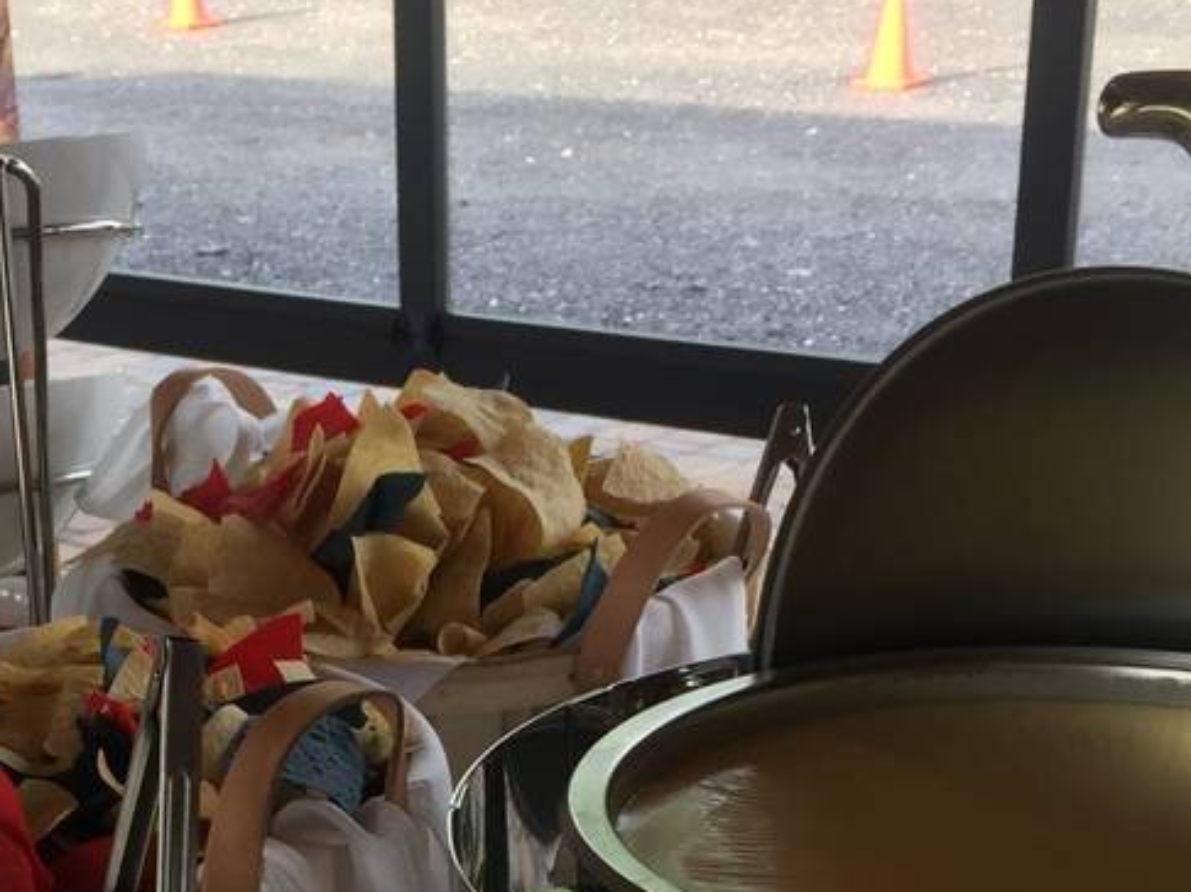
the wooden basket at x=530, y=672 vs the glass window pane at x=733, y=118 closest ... the wooden basket
